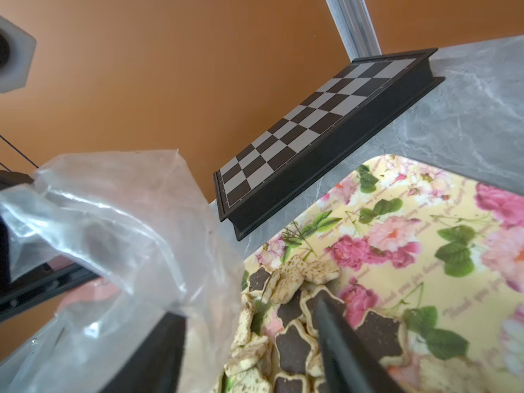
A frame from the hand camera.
- How far to go forward till I'm level with the floral tray seen at (x=453, y=255)? Use centimetres. No need to be exact.
- Approx. 5 cm
- The floral tray seen at (x=453, y=255) sideways from the fingers: how far? Use centimetres. No need to be exact.
- Right: 12 cm
